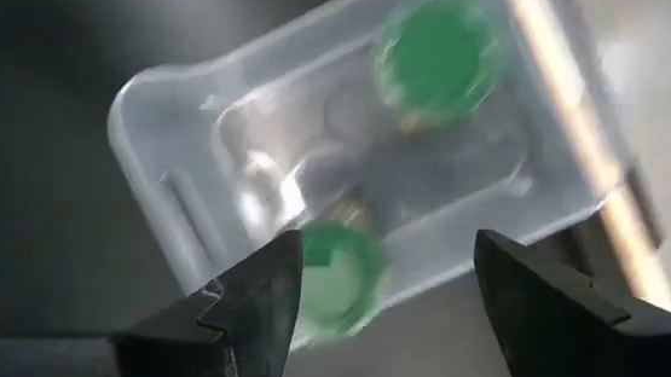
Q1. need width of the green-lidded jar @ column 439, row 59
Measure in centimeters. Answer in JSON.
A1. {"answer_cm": 4.5}

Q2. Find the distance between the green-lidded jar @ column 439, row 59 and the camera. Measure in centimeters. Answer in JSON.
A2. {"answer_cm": 13.3}

